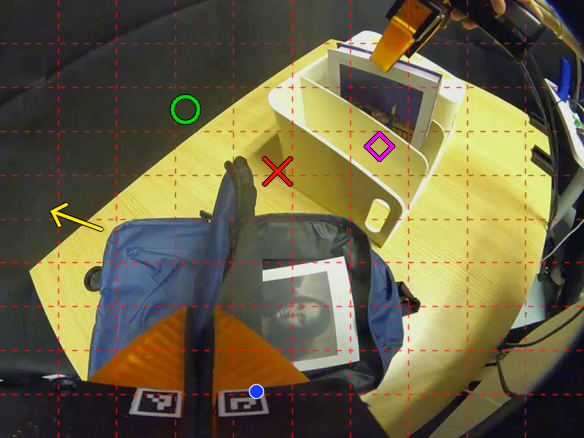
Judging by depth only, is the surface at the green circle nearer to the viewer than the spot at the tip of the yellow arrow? No.
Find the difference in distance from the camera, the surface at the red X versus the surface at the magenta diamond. 13.3 cm more distance.
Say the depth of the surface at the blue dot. Roughly 7.4 cm.
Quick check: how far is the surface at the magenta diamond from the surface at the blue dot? Somewhere around 40.1 cm.
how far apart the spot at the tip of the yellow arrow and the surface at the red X About 44.3 cm.
